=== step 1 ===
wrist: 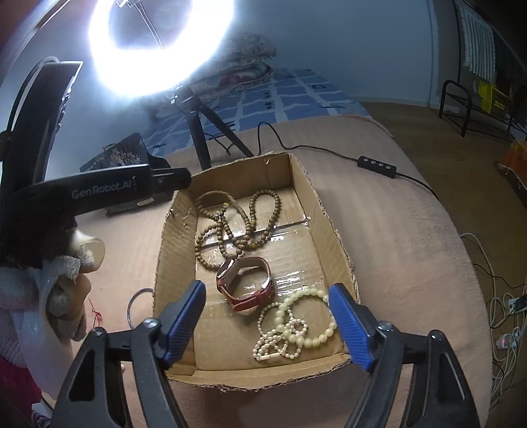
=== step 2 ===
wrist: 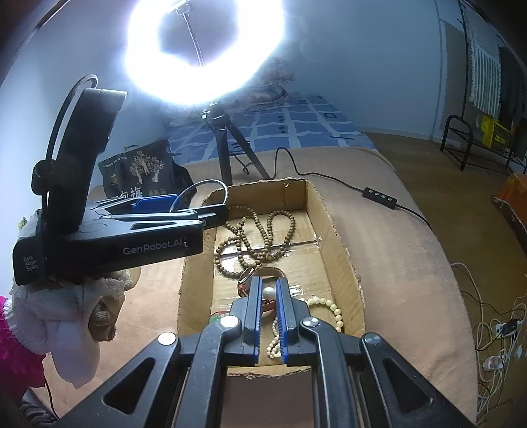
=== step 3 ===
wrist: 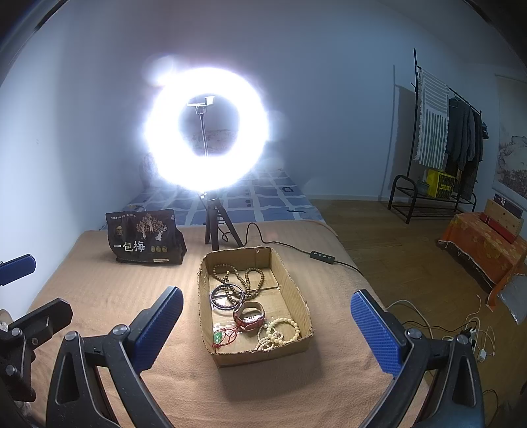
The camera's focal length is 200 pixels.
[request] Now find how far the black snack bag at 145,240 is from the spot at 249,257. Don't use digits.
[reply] two hundred ninety-six millimetres
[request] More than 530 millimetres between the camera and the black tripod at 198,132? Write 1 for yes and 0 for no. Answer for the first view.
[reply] 0
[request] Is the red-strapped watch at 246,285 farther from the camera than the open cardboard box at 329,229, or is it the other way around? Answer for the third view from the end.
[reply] the red-strapped watch
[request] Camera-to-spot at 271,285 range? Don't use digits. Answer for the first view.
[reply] two hundred millimetres
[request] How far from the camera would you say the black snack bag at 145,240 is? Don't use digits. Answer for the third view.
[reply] four hundred eighty-eight millimetres
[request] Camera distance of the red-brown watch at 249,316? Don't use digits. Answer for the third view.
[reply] three hundred seventy-six millimetres
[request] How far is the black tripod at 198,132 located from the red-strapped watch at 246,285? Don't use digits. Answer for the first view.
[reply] two hundred forty-seven millimetres
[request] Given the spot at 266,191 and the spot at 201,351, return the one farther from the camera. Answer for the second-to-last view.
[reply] the spot at 266,191
